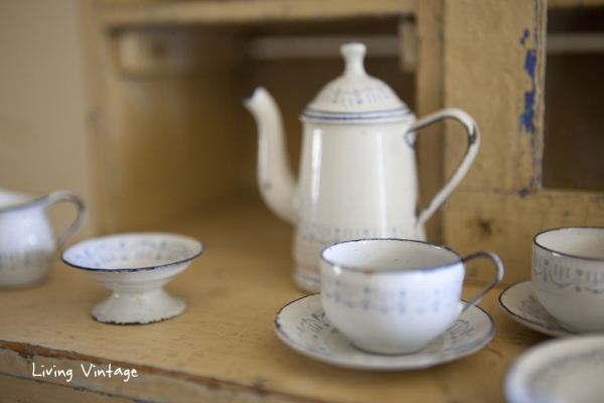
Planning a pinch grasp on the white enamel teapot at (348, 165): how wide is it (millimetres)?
107 mm
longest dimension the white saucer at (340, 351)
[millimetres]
87 mm
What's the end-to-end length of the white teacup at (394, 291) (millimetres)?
71 mm
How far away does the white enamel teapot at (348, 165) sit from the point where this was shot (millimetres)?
409 mm
